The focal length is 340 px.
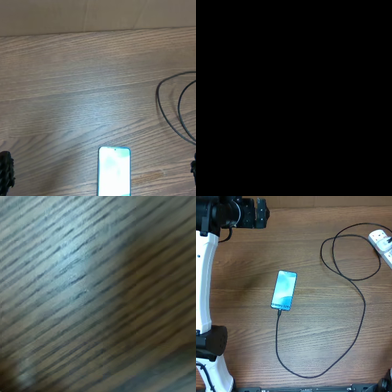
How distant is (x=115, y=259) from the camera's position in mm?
133

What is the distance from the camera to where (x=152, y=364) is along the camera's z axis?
0.137m

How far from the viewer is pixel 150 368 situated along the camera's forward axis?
13.7 centimetres

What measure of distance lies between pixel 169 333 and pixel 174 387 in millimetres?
21

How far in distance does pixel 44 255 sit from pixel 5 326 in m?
0.034

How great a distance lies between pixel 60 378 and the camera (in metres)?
0.140

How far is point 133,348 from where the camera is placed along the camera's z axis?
13.6 cm

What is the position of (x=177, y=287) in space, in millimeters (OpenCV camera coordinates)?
(30, -3, 133)

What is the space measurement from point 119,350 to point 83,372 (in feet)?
0.055

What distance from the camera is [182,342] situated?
135 mm

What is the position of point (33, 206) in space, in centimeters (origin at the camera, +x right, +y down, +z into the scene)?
(-2.6, -3.6, 13.4)

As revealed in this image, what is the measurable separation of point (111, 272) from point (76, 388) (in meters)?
0.048

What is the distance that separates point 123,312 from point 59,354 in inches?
1.21

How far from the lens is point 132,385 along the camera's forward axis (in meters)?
0.138

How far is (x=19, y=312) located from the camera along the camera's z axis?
13.9cm

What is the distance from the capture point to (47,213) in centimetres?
13.4

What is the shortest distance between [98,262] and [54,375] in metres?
0.049

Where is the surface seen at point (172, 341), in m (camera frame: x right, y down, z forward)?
(0.028, 0.018, 0.135)
